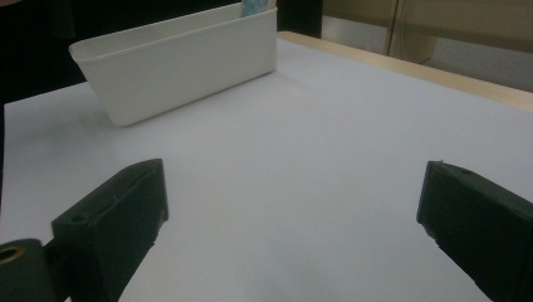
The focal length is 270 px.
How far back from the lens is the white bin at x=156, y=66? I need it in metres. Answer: Approximately 0.339 m.
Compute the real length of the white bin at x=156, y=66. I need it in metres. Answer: Approximately 0.255 m.
